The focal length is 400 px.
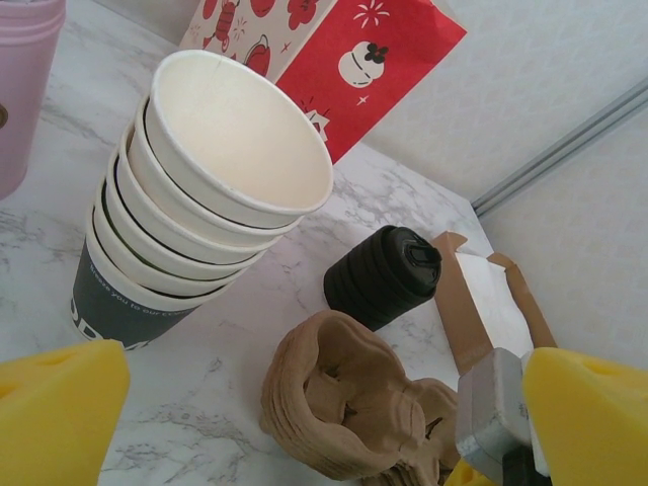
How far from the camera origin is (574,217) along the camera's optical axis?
80.3cm

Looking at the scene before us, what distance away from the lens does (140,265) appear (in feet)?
0.592

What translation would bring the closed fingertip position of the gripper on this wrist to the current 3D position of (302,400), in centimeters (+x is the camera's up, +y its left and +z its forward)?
(-7.1, 1.4, 15.5)

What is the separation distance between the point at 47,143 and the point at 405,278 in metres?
0.333

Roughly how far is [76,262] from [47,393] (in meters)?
0.254

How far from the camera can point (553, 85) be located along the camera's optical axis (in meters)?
0.708

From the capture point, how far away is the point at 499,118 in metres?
0.757

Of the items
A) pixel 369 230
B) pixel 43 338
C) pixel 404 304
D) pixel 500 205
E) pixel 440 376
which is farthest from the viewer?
pixel 500 205

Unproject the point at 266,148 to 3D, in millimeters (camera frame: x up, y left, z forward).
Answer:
(49, 30, 210)

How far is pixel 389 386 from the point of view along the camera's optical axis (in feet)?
1.058

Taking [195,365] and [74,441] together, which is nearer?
[74,441]

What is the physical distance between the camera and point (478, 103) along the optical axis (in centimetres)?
71.7

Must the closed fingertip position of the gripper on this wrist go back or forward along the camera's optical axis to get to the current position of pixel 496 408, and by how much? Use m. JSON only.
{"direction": "forward", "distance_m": 0.030}

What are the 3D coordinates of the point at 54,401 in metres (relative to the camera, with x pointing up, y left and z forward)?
(-0.029, 0.049, 0.071)

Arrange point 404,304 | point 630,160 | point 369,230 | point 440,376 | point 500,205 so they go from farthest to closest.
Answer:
point 500,205
point 630,160
point 369,230
point 440,376
point 404,304

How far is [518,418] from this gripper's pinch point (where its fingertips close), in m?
0.071

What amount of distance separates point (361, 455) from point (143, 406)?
0.485ft

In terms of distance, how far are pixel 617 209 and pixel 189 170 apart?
859 millimetres

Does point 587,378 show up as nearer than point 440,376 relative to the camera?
Yes

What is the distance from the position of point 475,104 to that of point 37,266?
70.5cm

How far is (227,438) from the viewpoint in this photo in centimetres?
28.5

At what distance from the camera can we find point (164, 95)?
160 millimetres

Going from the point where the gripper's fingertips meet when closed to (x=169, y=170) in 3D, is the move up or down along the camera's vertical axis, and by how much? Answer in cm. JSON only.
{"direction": "up", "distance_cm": 5.6}

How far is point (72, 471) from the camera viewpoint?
7.7 centimetres

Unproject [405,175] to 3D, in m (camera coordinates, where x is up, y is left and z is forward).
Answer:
(0.126, -0.159, 0.761)

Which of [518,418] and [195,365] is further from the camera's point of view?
[195,365]

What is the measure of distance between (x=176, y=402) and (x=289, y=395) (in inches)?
3.39
